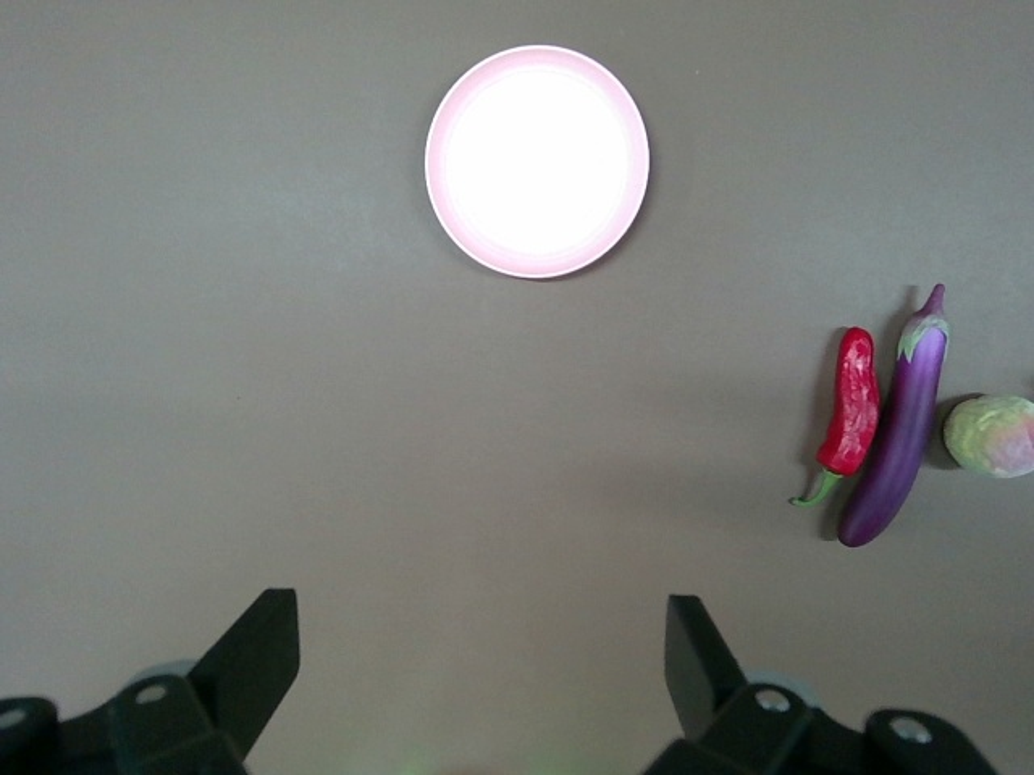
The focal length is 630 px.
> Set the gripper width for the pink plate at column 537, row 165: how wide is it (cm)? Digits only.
19.7
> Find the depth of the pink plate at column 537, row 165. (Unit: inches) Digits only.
22.2
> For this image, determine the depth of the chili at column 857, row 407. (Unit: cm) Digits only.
56.2
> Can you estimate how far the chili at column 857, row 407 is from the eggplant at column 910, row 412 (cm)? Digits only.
4.6
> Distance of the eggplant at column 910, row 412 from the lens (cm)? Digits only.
55.7
